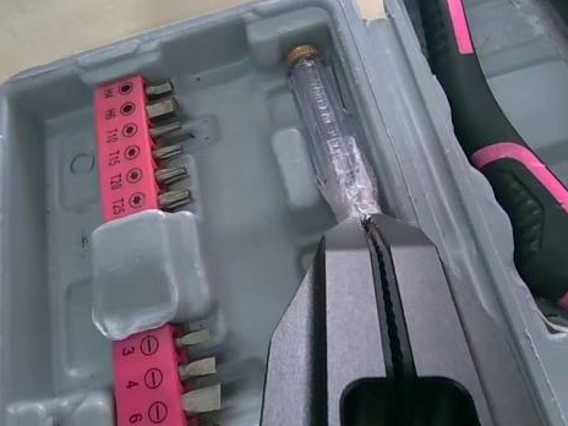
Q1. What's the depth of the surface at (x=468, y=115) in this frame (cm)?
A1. Roughly 12.6 cm

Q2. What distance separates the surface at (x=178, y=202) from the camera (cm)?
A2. Roughly 13.7 cm

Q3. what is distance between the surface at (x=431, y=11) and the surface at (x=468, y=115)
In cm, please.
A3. Roughly 3.6 cm

